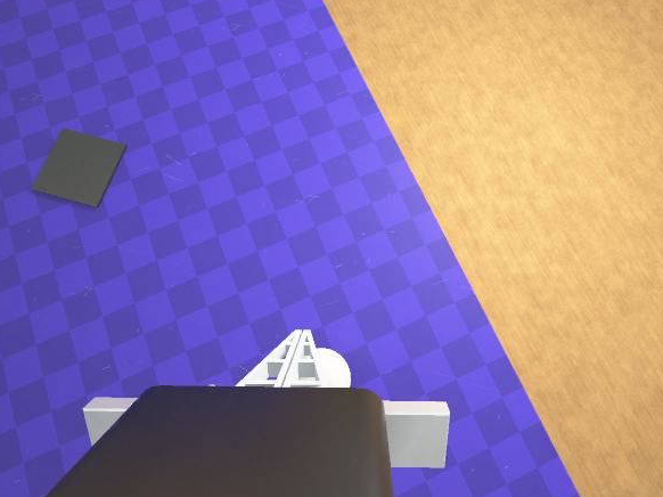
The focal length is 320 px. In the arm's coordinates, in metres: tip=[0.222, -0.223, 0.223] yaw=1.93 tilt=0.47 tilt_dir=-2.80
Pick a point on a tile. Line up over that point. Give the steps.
Tile: pixel (80, 168)
Going straight down, the gripper lands at: (328, 325)
Error right in the picture ≈ -0.292 m
Error up in the picture ≈ 0.175 m
Picture right, in the arm's axes = (cos(yaw), sin(yaw)) = (cos(1.93), sin(1.93)) = (-0.352, 0.936)
Picture up, in the arm's axes = (-sin(yaw), cos(yaw)) = (-0.936, -0.352)
Move = error right × picture right + error up × picture up = -0.292 × (-0.352, 0.936) + 0.175 × (-0.936, -0.352) = (-0.061, -0.335) m
New position = tip + move = (0.222, -0.223) + (-0.061, -0.335) = (0.161, -0.558) m
Distance to move = √((-0.061)² + (-0.335)²) = 0.341 m
Lined up before moving (within 0.02 m)? 0.341 ≥ 0.02, so no
